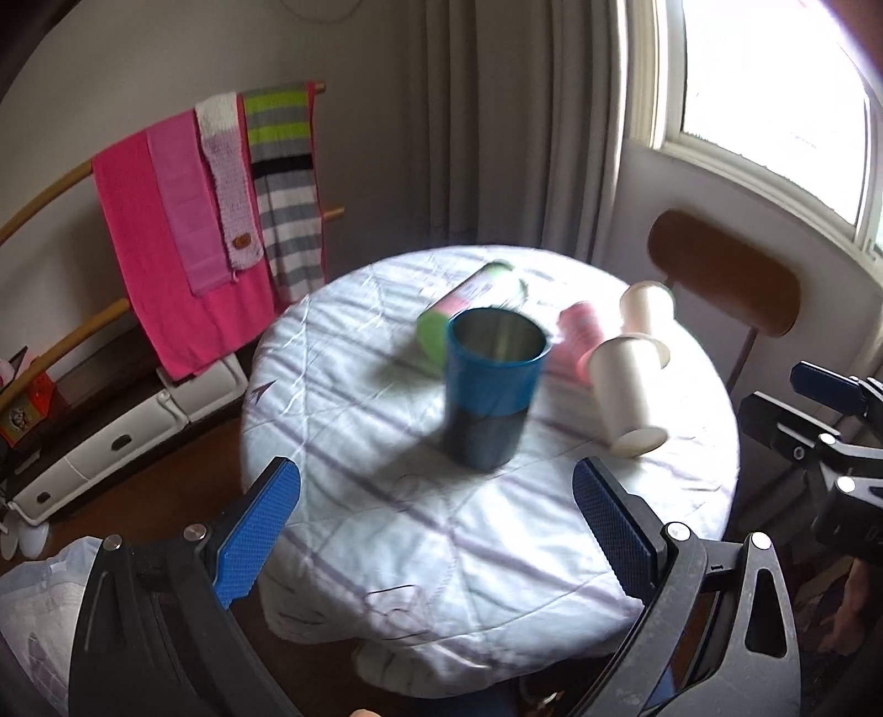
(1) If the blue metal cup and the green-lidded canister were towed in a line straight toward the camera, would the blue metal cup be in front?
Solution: Yes
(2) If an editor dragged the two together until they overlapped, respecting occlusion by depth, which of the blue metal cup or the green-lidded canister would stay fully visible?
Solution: The blue metal cup
